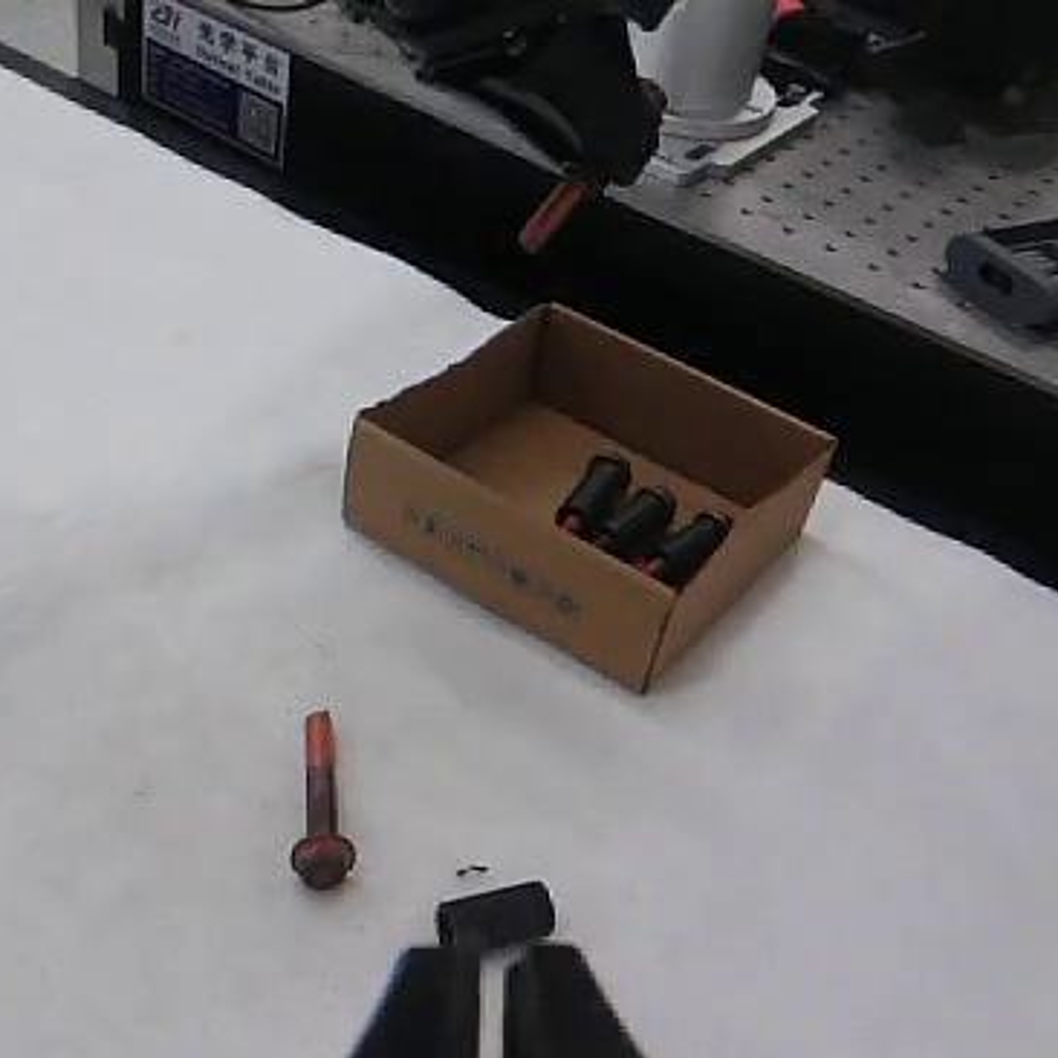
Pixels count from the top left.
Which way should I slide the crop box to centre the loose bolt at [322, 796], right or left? left
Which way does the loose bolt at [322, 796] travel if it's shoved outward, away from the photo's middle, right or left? left
